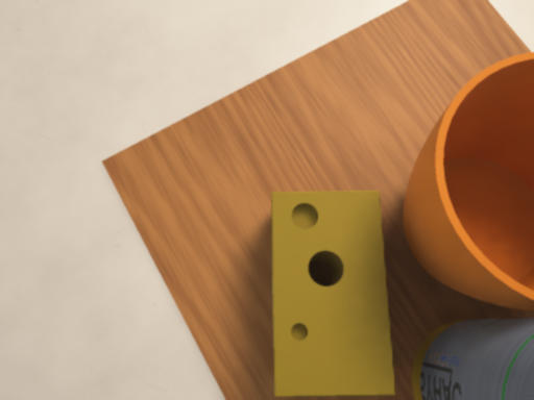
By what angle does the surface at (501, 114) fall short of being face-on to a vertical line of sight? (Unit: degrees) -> 82
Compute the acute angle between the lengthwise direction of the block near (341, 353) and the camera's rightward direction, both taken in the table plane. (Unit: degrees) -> 89
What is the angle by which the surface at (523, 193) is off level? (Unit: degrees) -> 0
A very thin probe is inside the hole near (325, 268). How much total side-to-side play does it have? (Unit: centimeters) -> 1.8
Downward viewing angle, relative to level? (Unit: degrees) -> 75
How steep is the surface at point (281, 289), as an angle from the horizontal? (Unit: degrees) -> 0
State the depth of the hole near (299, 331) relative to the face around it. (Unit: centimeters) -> 0.4
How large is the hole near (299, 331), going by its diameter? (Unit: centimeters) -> 0.8
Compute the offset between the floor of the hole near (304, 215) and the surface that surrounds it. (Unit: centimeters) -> 0.5
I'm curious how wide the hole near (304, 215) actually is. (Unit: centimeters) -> 1.4
